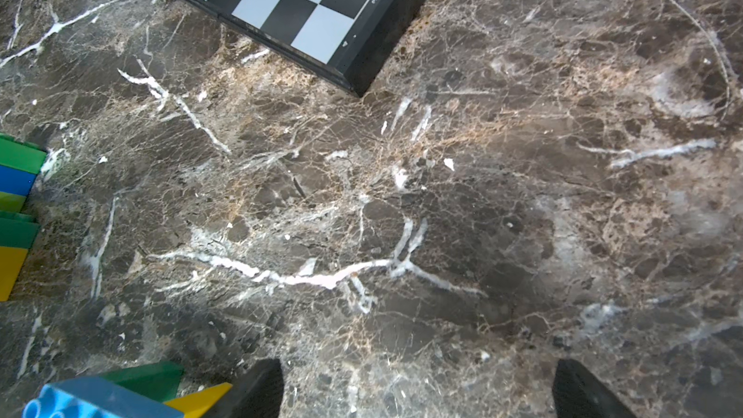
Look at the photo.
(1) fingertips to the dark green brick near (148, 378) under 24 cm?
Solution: Yes.
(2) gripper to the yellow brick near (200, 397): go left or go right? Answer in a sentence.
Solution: In the photo, the yellow brick near (200, 397) is found to the left of the gripper.
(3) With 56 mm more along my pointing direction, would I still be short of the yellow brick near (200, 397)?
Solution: No.
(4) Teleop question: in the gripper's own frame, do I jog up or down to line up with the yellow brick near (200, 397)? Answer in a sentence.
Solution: In the tool frame, the vertical direction toward the yellow brick near (200, 397) is down.
